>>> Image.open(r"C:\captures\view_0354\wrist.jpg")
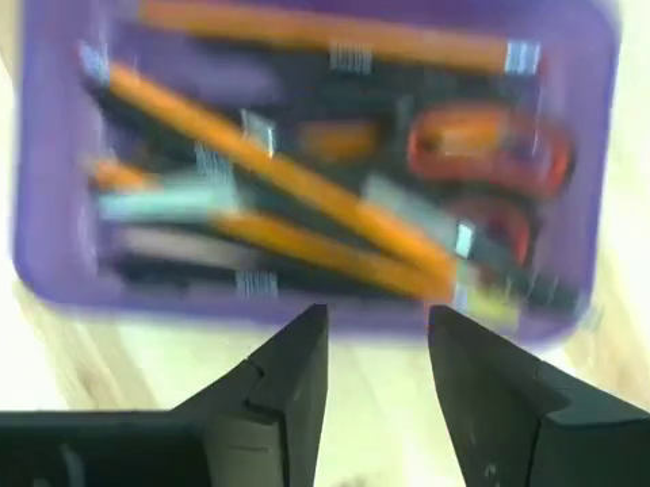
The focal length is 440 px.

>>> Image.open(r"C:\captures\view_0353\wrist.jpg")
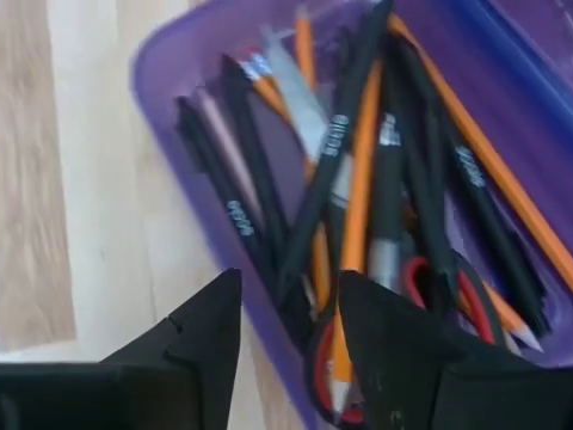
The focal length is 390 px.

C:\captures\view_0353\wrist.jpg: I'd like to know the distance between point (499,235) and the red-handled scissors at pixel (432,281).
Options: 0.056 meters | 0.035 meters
0.035 meters
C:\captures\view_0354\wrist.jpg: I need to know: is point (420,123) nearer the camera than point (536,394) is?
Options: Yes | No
No
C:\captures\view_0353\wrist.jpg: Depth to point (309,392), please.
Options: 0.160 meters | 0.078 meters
0.160 meters
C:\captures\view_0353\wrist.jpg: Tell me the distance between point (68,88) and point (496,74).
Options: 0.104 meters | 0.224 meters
0.224 meters
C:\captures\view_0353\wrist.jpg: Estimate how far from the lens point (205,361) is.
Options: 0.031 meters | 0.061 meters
0.061 meters
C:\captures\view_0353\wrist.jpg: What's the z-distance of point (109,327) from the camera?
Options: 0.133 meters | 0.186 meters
0.186 meters
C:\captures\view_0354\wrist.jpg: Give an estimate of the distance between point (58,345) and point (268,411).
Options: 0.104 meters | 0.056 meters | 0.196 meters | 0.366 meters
0.196 meters
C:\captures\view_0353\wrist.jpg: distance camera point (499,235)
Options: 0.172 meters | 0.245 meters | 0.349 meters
0.172 meters
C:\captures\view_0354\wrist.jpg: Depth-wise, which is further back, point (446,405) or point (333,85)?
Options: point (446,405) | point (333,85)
point (333,85)
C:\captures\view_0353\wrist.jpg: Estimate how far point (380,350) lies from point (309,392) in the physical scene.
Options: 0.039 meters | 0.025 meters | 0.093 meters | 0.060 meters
0.093 meters
